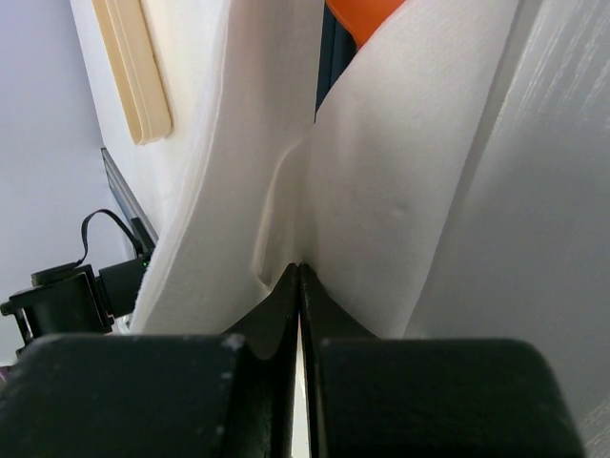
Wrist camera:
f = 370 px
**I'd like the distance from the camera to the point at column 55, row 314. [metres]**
0.378

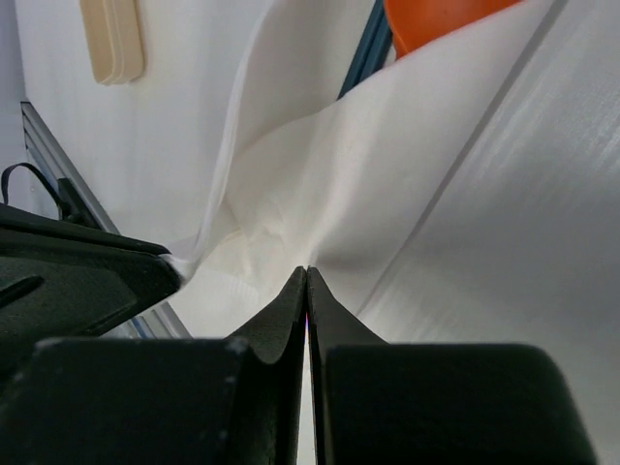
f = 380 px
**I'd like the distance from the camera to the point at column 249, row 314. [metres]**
0.234

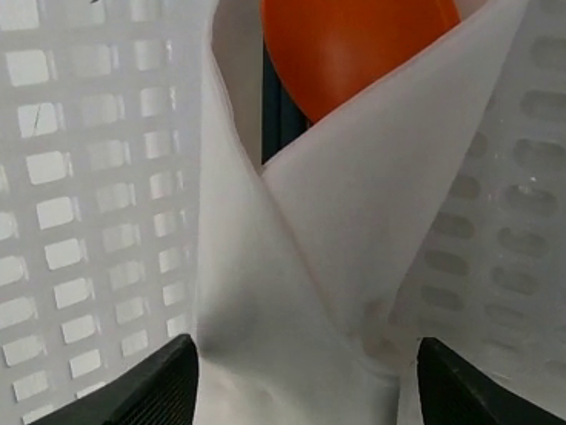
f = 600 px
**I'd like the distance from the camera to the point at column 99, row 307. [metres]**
0.157

